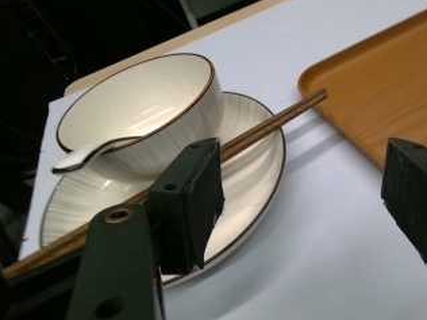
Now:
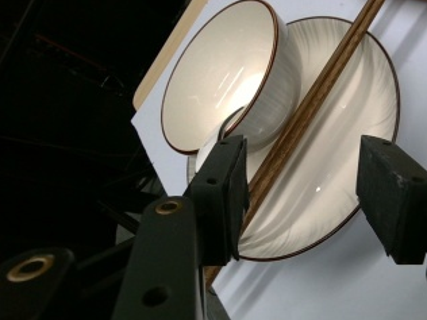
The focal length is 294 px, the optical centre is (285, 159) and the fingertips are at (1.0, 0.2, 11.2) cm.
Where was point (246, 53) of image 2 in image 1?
[180, 97]
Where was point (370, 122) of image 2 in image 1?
[251, 201]
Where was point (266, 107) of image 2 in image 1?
[162, 144]
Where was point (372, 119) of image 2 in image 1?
[253, 199]
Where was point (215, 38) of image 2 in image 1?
[158, 74]
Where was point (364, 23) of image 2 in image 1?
[280, 120]
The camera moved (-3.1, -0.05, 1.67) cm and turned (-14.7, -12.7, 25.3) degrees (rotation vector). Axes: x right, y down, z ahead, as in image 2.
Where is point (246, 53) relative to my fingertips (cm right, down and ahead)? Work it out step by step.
Same point in image 1: (180, 97)
Lens distortion: small
Without the rotation = (180, 97) rotated by (14.7, 12.7, -25.3) degrees = (210, 60)
Parallax in x = 210 - 246 = -36 px
Pixels from centre = 210 - 285 = -75 px
Depth = (focal length * move right - pixels from centre * move ahead) / parallax = (294 * (-3.1) - (-75) * 1.67) / (-36) = (-911.4 - (-125.25)) / (-36) = -786.15 / (-36) = 21.8 cm
Right of the camera = (x - centre x) * depth / focal length = (246 - 285) * 21.8 / 294 = -2.9 cm
Down from the camera = (y - centre y) * depth / focal length = (53 - 159) * 21.8 / 294 = -7.9 cm
From the fingertips = (right, down, depth) - fingertips = (-2.9, -7.9, 21.8) - (1.0, 0.2, 11.2) = (-3.9, -8.1, 10.6) cm
Between the fingers? no
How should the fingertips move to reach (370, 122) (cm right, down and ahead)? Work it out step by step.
Same point in image 1: (251, 201)
Lens distortion: small
Without the rotation = (251, 201) rotated by (14.7, 12.7, -25.3) degrees = (319, 123)
Parallax in x = 319 - 370 = -51 px
Pixels from centre = 319 - 285 = 34 px
Depth = (focal length * move right - pixels from centre * move ahead) / parallax = (294 * (-3.1) - 34 * 1.67) / (-51) = (-911.4 - 56.78) / (-51) = -968.18 / (-51) = 19.0 cm
Right of the camera = (x - centre x) * depth / focal length = (370 - 285) * 19.0 / 294 = 5.5 cm
Down from the camera = (y - centre y) * depth / focal length = (122 - 159) * 19.0 / 294 = -2.4 cm
From the fingertips = (right, down, depth) - fingertips = (5.5, -2.4, 19.0) - (1.0, 0.2, 11.2) = (4.5, -2.6, 7.8) cm
Between the fingers? no
